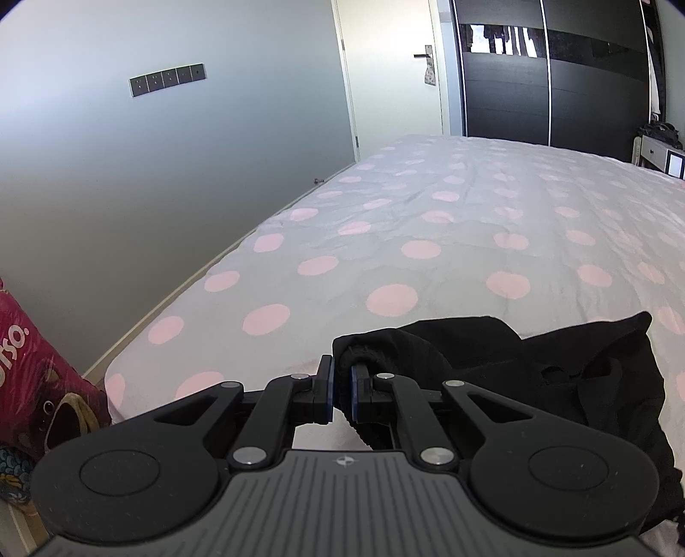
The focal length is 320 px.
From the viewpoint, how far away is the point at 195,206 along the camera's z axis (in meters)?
1.42

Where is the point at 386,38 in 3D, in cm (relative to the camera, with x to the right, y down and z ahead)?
(33.0, -195.9, 195.5)

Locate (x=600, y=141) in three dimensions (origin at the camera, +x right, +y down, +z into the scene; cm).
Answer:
(194.4, -110.3, 165.4)

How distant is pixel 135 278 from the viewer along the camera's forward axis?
3.923 ft

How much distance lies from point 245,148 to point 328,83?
104.4cm

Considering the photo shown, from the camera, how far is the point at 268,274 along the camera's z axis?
0.57 metres

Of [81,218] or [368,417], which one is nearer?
[368,417]

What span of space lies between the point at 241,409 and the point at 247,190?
179.3cm

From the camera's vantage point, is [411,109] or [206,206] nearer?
[206,206]

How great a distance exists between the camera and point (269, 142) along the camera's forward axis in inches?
69.08

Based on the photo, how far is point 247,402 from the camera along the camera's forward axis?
0.289ft

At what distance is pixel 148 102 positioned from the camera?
3.378 feet

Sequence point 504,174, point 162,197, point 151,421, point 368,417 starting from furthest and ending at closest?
1. point 162,197
2. point 504,174
3. point 368,417
4. point 151,421

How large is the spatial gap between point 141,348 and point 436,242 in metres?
0.56

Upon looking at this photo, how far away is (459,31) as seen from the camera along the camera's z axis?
1.72m

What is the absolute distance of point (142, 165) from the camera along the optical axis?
1106 mm

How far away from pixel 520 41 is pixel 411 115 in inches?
44.44
